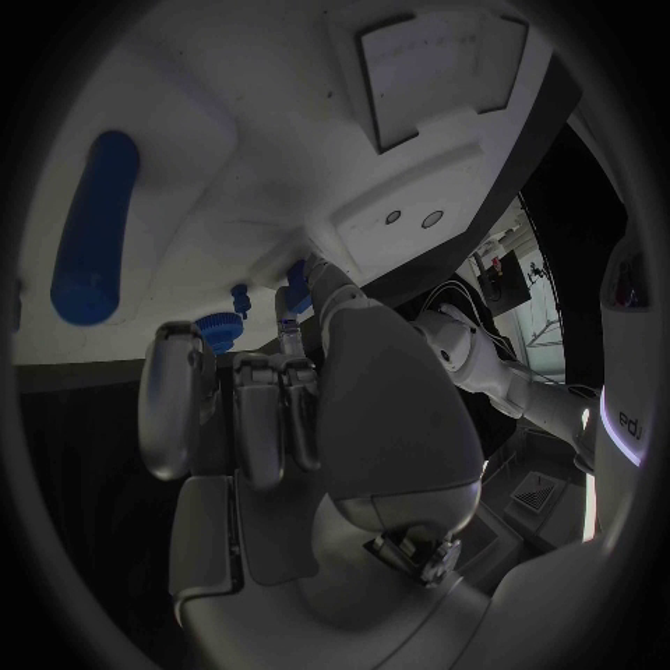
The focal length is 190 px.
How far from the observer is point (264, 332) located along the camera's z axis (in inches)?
10.55

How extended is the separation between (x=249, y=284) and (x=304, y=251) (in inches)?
2.02

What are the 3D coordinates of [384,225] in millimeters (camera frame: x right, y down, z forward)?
(42, -68, 133)

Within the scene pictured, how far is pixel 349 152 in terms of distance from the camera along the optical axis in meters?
0.075

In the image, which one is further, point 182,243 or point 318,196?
point 318,196

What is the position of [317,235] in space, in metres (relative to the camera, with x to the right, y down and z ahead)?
(-0.009, -0.055, 0.122)

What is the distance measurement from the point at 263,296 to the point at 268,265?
0.172 feet

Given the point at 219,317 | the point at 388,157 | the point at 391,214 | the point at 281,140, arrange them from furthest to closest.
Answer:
the point at 219,317, the point at 391,214, the point at 388,157, the point at 281,140

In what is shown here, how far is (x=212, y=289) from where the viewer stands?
0.405 feet

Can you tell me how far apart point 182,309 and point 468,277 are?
5.196ft

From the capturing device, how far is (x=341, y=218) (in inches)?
4.52

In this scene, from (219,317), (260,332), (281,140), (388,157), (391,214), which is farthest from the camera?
(260,332)

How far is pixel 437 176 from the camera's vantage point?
9.6 cm

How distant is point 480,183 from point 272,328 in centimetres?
28.7

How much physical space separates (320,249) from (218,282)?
0.078m

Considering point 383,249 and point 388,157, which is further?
point 383,249

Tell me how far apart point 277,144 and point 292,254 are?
0.226ft

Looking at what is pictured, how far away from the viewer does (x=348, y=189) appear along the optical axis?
0.096m

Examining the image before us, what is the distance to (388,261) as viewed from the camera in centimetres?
21.4

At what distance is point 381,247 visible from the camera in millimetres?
169

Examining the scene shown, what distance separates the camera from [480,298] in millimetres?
1126

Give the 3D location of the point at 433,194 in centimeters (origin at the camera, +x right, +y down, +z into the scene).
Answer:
(7.7, -8.4, 11.3)

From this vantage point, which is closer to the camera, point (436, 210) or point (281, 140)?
point (281, 140)
